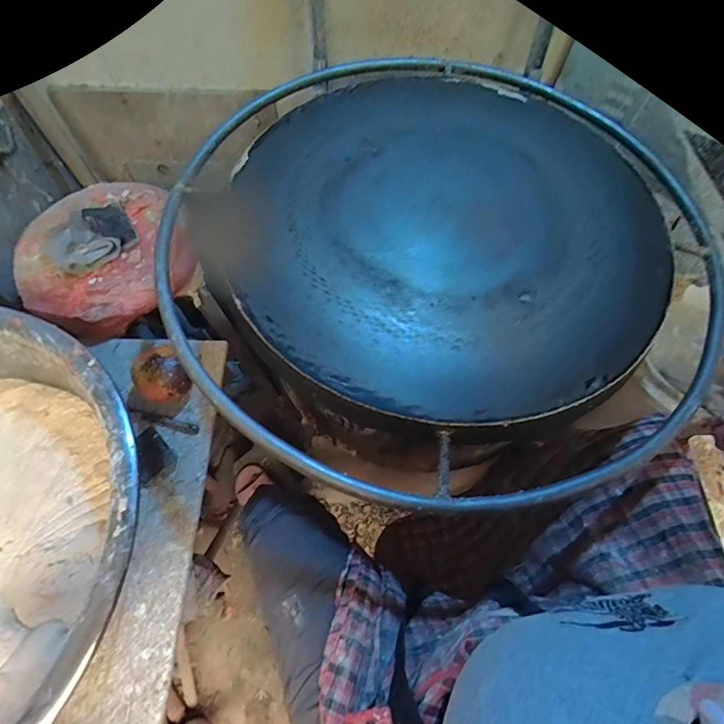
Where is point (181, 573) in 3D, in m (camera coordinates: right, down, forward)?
(-0.254, 0.296, 0.586)

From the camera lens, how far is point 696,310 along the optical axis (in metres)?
0.789

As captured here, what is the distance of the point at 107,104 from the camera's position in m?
0.994

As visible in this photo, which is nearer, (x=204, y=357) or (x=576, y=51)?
(x=204, y=357)

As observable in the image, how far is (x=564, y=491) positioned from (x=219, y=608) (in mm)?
685

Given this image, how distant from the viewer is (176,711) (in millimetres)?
977

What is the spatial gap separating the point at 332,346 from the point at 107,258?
492mm

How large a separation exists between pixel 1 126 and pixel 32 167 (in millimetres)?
100

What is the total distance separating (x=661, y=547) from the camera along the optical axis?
0.480 m

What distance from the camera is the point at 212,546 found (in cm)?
112.2

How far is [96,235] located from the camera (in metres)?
0.711

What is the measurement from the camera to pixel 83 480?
58.4 centimetres

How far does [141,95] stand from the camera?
0.978 meters

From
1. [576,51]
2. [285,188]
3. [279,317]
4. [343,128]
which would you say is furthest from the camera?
[576,51]

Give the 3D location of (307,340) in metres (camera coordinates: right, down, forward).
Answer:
(-0.067, -0.026, 0.510)

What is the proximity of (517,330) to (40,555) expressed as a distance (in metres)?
0.668

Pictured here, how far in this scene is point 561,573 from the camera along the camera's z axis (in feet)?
1.725

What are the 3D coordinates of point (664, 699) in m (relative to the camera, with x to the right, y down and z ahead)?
(0.142, 0.158, 0.196)

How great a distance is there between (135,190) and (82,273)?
208 millimetres

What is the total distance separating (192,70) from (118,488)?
3.029ft

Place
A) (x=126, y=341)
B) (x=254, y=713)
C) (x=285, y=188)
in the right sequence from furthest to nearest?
(x=254, y=713), (x=126, y=341), (x=285, y=188)

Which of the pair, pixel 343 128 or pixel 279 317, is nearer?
pixel 279 317

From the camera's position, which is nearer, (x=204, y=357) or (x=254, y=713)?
(x=204, y=357)
